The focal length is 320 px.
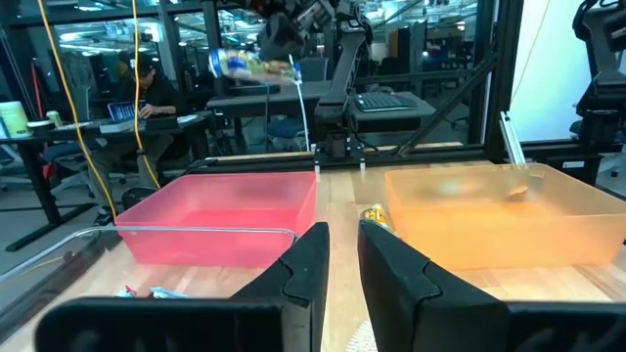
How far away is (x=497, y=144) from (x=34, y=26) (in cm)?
278.8

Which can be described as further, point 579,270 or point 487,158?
point 487,158

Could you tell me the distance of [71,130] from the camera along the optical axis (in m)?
1.42

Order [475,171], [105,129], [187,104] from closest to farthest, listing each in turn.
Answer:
1. [475,171]
2. [105,129]
3. [187,104]

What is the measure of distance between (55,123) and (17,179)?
1316 millimetres

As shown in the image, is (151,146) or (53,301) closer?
(53,301)

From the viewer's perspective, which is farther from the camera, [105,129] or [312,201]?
[105,129]

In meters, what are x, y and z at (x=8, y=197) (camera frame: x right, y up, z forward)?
(-2.317, -0.136, 2.363)

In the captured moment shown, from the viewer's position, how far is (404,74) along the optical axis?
3.03 meters

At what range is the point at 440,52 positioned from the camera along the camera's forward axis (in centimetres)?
297.8

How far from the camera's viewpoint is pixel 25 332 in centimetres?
33.2

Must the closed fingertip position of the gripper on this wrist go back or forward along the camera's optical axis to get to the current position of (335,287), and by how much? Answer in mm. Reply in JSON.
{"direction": "forward", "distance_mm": 256}

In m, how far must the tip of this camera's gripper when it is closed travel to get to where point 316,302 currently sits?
0.05

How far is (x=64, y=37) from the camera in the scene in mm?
2388

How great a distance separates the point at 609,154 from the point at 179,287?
3.137 ft

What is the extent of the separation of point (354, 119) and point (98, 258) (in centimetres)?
55.9

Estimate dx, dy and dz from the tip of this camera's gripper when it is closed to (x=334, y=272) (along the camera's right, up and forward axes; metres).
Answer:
(0.013, -0.097, 0.284)

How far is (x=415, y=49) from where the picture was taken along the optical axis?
117.34 inches

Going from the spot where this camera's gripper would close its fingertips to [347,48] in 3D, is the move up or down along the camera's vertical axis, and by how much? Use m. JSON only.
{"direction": "up", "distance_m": 0.310}

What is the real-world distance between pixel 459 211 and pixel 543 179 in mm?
134

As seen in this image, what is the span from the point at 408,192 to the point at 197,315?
1.692 ft

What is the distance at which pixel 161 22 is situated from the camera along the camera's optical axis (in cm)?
229.6

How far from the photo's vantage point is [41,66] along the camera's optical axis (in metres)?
2.10

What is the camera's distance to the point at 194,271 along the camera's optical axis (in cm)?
41.5

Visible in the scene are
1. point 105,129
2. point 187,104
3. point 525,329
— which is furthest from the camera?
point 187,104

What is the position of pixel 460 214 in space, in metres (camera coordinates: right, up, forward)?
(0.235, -0.058, 0.513)

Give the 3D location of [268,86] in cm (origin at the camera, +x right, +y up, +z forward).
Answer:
(-16.0, 31.3, 107.0)
